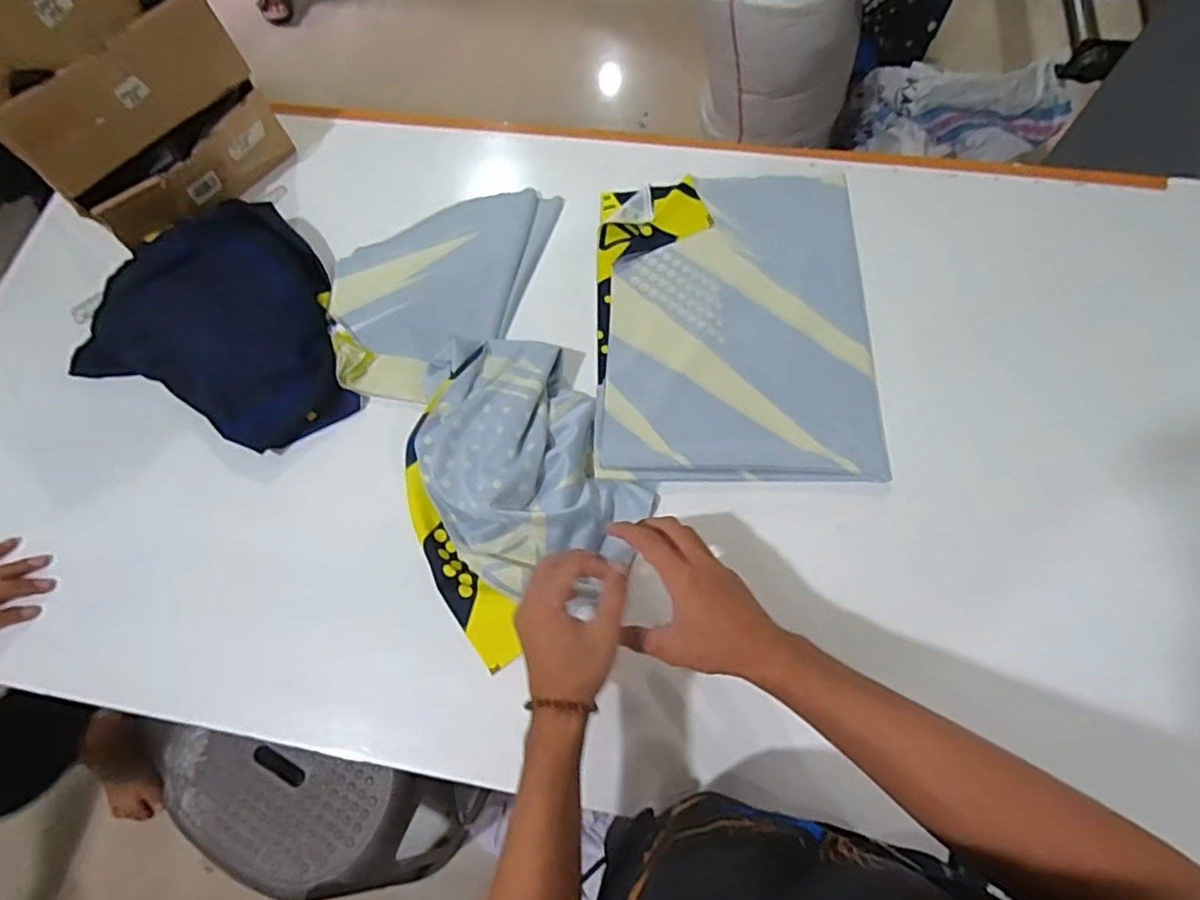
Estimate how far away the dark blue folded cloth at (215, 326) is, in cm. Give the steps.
Endpoints: (69, 362), (336, 362)
Actual span: about 30.5 cm
Span in the image = 336 - 69 = 267 px
Focal length: about 620 px
Distance from the camera = focal length * actual span / span in the image = 620 * 30.5 / 267 = 70.8 cm
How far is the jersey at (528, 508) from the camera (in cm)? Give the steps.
Endpoints: (477, 345), (618, 562)
Actual span: about 26.6 cm
Span in the image = sqrt((618 - 477)^2 + (562 - 345)^2) = 259 px
Distance from the camera = focal length * actual span / span in the image = 620 * 26.6 / 259 = 63.7 cm
